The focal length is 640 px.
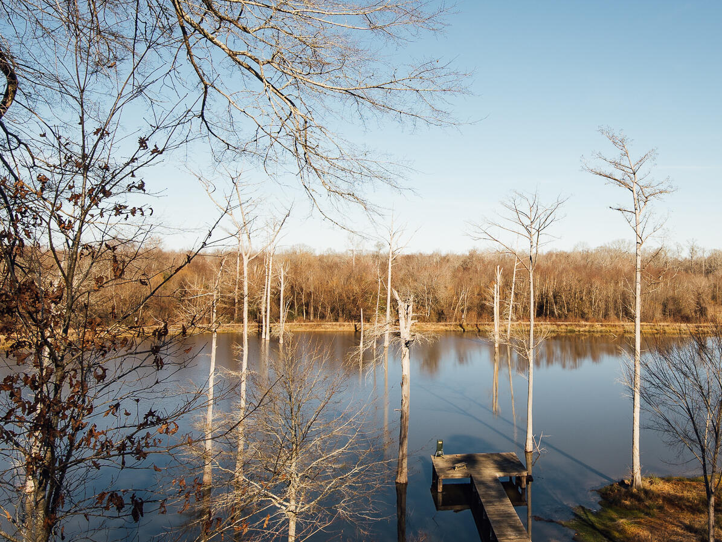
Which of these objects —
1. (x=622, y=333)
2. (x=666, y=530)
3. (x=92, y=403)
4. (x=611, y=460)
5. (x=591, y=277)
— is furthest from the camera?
(x=591, y=277)

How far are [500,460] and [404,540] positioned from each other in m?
6.75

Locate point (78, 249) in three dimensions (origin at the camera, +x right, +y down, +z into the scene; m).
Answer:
(-1.58, -0.17, 4.33)

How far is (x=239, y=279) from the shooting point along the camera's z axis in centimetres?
3046

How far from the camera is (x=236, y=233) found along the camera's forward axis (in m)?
4.24

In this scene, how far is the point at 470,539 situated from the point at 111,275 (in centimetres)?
1565

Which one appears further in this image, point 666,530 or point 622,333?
point 622,333

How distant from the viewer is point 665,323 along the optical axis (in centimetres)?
5819

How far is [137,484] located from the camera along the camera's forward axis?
913 inches

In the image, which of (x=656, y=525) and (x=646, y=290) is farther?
(x=646, y=290)

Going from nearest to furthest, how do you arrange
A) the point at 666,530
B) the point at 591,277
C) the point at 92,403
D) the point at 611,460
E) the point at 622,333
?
the point at 92,403
the point at 666,530
the point at 611,460
the point at 622,333
the point at 591,277

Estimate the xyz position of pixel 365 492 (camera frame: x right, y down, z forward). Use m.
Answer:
(0.48, 6.40, 20.32)

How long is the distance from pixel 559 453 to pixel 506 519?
889cm

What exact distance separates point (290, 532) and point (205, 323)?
68.2 feet

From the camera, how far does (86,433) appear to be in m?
4.21

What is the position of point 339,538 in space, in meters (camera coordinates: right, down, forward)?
(-0.21, 6.69, 17.82)

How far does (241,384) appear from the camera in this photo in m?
11.1

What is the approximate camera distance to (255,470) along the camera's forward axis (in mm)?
14799

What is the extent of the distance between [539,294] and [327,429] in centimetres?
5507

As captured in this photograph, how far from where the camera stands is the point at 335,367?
41.4 m

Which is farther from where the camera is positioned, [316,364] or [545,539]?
[316,364]

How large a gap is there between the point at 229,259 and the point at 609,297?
175 feet

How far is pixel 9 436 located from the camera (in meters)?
3.96
